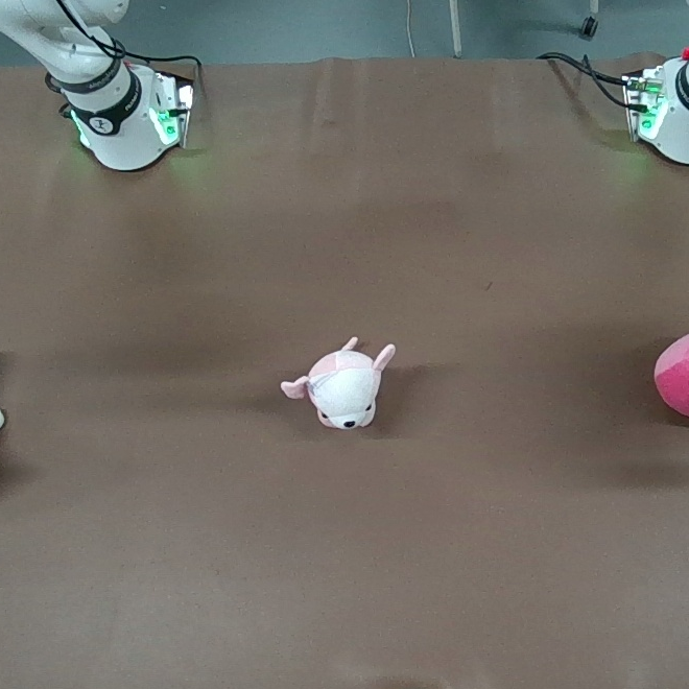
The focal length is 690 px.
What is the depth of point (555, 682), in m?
0.971
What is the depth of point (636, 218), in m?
1.239
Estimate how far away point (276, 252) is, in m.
1.226
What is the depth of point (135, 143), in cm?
124.6
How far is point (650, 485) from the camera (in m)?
1.069
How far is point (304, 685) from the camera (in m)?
0.977
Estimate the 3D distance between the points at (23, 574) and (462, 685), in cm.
67.3
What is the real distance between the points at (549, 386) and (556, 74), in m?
0.658
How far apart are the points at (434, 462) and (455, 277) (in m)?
0.336
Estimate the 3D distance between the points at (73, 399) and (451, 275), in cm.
66.8
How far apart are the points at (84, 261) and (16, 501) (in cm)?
43.0
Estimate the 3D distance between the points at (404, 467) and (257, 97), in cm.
79.3
